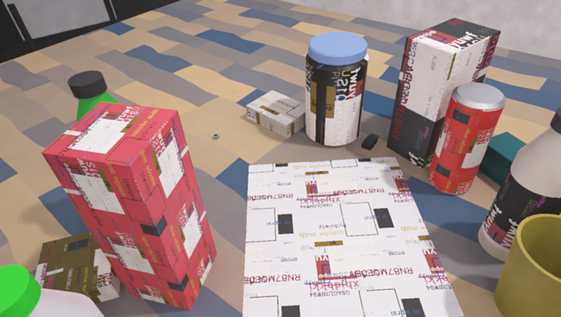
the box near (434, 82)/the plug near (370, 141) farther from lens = plug
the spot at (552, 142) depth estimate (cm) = 30.4
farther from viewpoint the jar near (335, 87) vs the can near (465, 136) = jar
